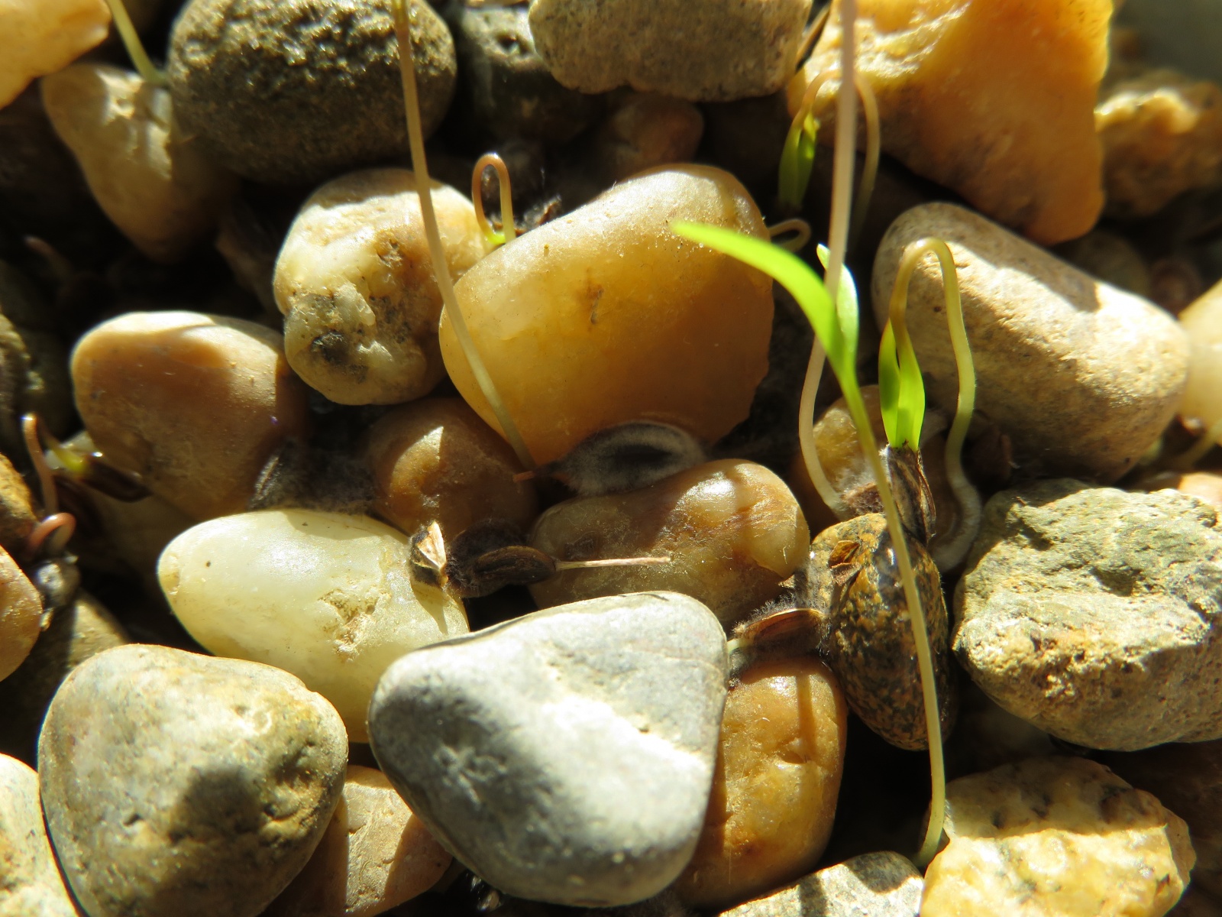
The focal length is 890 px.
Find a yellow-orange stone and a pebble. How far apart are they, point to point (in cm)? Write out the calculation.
Yellow-orange stone: pixel (621, 315), depth ~ 3.9 cm
Pebble: pixel (562, 745), depth ~ 3.1 cm
Offset across the image ~ 1.6 cm
Depth offset = 3.9 - 3.1 = 0.8 cm
Straight-line distance = sqrt(offset across the image**2 + depth offset**2) = sqrt(1.6**2 + 0.8**2) = 1.8 cm
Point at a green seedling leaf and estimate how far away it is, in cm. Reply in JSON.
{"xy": [791, 281], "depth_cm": 2.9}
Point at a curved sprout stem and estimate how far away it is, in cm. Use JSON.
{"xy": [967, 385], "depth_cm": 3.8}
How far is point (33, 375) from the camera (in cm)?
4.5
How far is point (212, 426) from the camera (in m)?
0.04
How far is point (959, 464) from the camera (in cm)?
4.2
